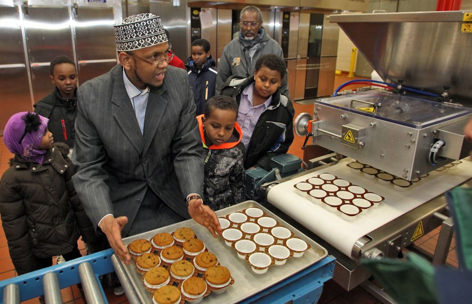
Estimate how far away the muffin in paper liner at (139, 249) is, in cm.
122.6
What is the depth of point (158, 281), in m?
1.07
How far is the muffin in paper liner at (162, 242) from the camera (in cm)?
127.2
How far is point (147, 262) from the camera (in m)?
1.13
